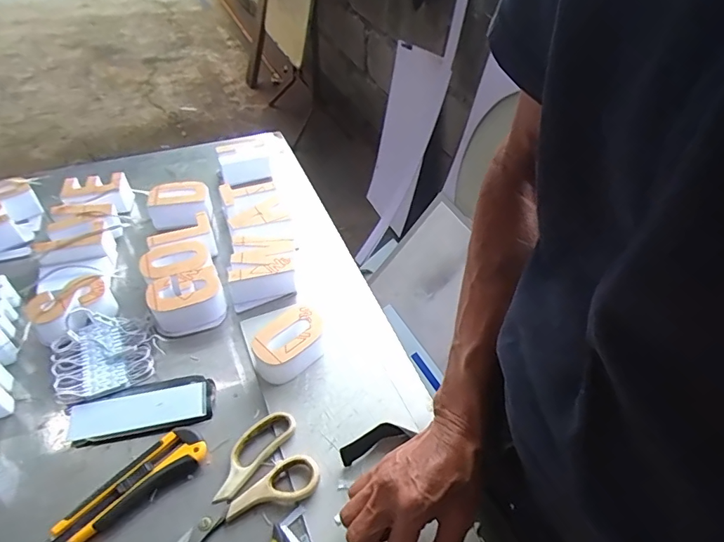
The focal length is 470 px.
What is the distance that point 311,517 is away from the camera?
0.430m

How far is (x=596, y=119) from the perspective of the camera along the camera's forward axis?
26.9 centimetres

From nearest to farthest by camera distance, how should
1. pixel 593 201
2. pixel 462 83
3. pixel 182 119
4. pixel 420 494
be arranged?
pixel 593 201, pixel 420 494, pixel 462 83, pixel 182 119

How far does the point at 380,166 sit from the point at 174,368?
1525 millimetres

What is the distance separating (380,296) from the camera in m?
1.537

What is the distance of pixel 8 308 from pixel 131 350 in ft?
0.543

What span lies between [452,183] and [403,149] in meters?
0.347

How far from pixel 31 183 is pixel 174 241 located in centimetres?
27.2

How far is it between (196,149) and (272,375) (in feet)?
1.676

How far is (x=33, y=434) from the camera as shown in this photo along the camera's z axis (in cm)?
48.3

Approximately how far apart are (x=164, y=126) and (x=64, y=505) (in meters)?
2.223

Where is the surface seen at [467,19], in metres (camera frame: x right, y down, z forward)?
(0.303, -0.723, 1.346)

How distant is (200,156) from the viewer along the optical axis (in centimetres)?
83.8

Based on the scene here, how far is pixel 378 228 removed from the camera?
1.705m

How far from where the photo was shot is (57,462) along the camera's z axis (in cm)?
46.2

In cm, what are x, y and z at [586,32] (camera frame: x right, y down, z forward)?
(12.1, -12.8, 25.2)

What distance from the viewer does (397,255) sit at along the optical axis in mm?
1531

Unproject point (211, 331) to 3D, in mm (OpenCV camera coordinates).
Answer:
(-184, 73, 573)

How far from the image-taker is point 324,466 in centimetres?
46.2

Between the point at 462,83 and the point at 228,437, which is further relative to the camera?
the point at 462,83

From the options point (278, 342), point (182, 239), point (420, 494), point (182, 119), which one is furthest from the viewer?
point (182, 119)

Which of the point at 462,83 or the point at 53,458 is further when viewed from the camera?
the point at 462,83
